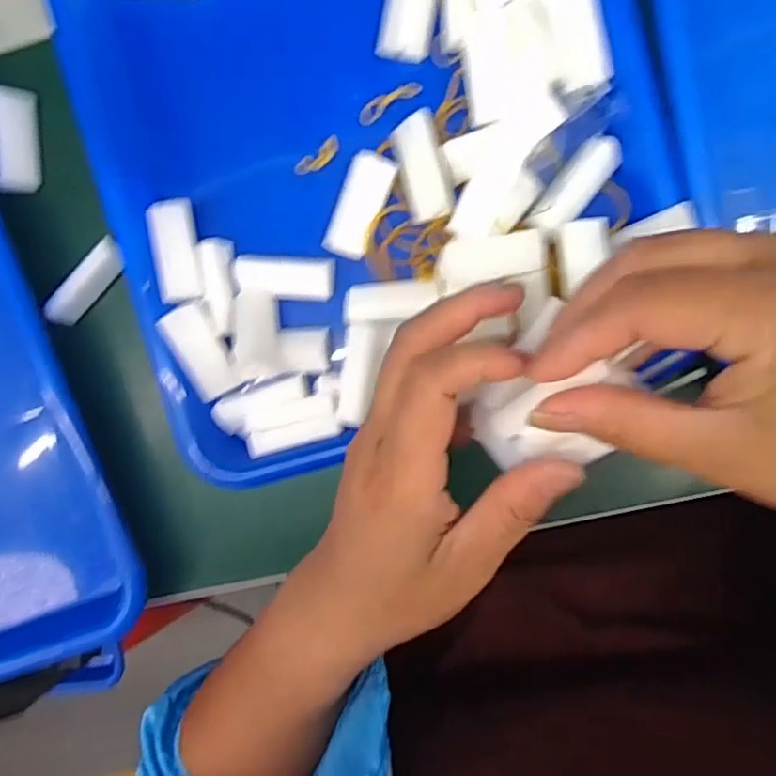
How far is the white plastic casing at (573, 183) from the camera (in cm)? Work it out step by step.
Edges: (615, 138), (541, 230)
Actual size ≈ 5.3 cm
Size in pixels = √((615 − 541)² + (230 − 138)²) = 118 px
Focal length ≈ 640 px
Depth = focal length × actual size ÷ size in pixels = 640 × 5.3 ÷ 118 = 28.7 cm
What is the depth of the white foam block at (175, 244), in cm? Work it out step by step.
Edges: (166, 200), (185, 301)
Actual size ≈ 4.9 cm
Size in pixels = √((185 − 166)² + (301 − 200)²) = 103 px
Depth = focal length × actual size ÷ size in pixels = 640 × 4.9 ÷ 103 = 30.4 cm
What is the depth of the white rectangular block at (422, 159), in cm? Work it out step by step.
Edges: (406, 118), (438, 219)
Actual size ≈ 4.9 cm
Size in pixels = √((438 − 406)² + (219 − 118)²) = 106 px
Depth = focal length × actual size ÷ size in pixels = 640 × 4.9 ÷ 106 = 29.6 cm
